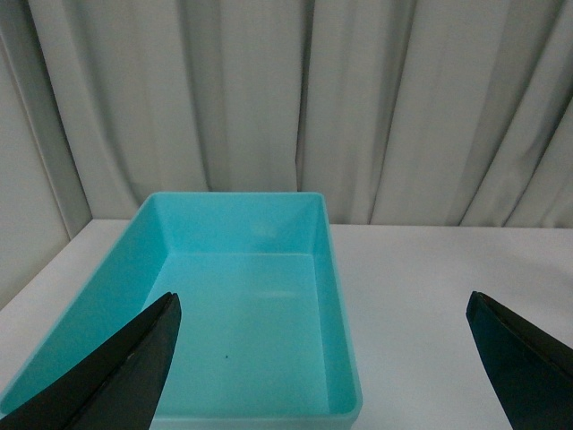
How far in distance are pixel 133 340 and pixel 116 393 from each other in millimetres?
11

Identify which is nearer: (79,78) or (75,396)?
(75,396)

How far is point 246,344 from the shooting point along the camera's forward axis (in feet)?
1.283

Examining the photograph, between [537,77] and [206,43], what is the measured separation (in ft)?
1.413

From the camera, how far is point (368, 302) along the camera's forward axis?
45.3 cm

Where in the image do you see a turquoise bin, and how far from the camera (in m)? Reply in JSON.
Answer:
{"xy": [337, 295], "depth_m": 0.315}

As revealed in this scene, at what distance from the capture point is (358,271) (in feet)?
1.650

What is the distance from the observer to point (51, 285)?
482 millimetres

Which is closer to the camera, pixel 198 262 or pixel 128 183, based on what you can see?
pixel 198 262

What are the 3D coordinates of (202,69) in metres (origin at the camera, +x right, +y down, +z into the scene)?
(-0.113, -0.203, 0.480)

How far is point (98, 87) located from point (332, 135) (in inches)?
13.26

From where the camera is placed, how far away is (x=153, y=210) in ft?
1.586

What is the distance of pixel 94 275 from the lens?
336mm

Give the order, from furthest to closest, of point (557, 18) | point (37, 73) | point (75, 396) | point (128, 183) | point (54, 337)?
point (128, 183), point (37, 73), point (557, 18), point (54, 337), point (75, 396)

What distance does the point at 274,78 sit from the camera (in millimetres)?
468

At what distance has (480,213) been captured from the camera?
1.934ft

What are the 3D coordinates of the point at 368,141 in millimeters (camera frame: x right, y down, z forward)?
(122, -115, 528)

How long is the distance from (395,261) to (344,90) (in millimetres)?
254
